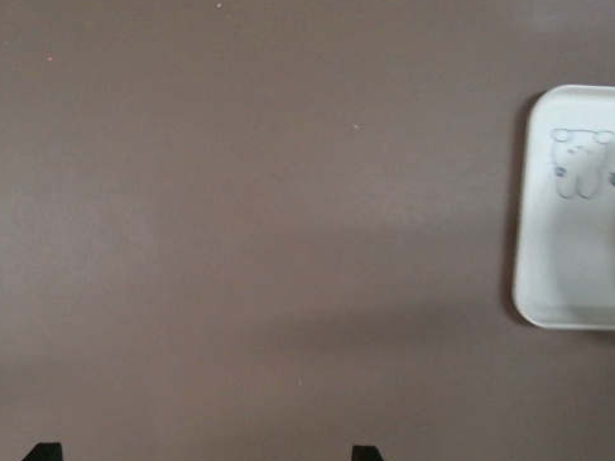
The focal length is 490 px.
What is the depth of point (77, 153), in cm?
43.1
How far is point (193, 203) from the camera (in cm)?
44.0
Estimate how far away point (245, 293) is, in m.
0.450
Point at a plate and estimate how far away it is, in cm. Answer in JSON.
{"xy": [577, 233], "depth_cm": 45.7}
